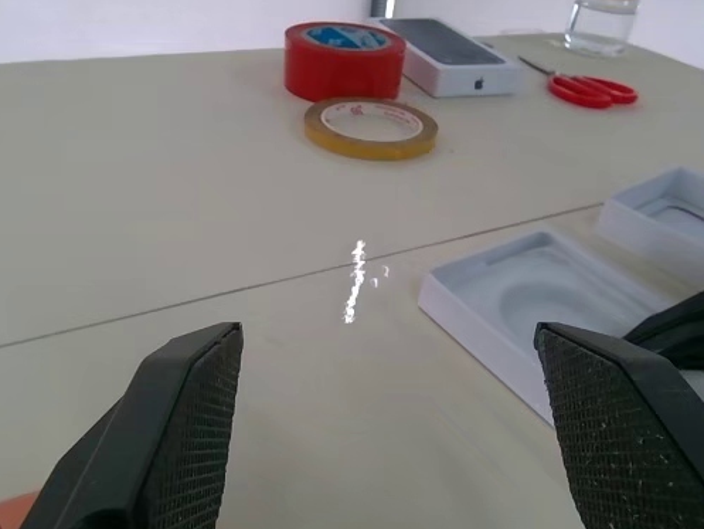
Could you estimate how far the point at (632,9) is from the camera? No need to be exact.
Along the camera's viewing axis, the point at (632,9) is 70cm out.

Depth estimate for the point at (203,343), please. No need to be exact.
From where the picture was taken, the point at (203,343) is about 9cm away.

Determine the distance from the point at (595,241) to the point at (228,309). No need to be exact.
The point at (228,309) lies at a distance from the point at (595,241) of about 23cm.

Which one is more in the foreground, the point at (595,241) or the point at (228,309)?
Weighing the point at (595,241) against the point at (228,309) for camera distance, the nearer is the point at (228,309).

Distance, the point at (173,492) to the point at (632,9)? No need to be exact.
distance from the point at (173,492) to the point at (632,9) is roughly 81cm

